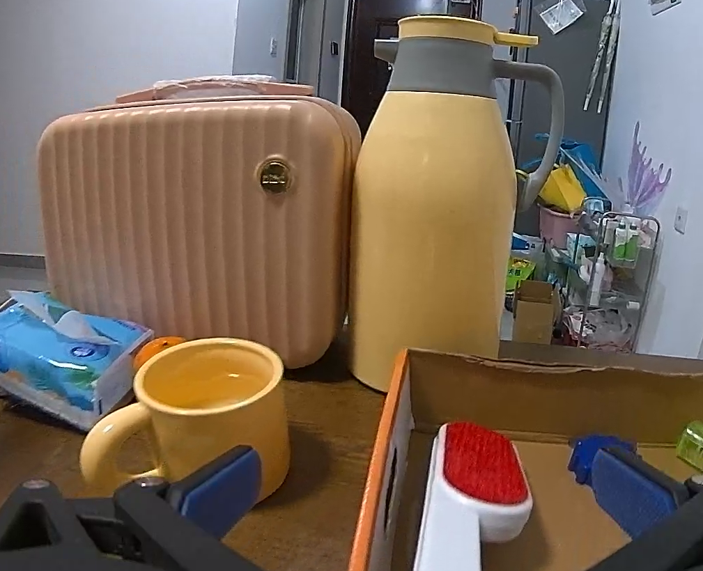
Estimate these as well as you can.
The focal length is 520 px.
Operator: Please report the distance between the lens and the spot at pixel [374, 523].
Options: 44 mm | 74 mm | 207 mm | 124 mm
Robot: 207 mm
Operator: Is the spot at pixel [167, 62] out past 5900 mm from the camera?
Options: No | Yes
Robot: No
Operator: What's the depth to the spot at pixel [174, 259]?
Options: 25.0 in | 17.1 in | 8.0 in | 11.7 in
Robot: 17.1 in
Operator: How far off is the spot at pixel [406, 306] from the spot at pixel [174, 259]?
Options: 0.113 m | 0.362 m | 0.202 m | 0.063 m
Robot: 0.202 m
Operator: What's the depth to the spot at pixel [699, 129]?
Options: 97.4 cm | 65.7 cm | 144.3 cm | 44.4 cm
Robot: 144.3 cm
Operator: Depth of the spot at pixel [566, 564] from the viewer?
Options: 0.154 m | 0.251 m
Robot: 0.251 m
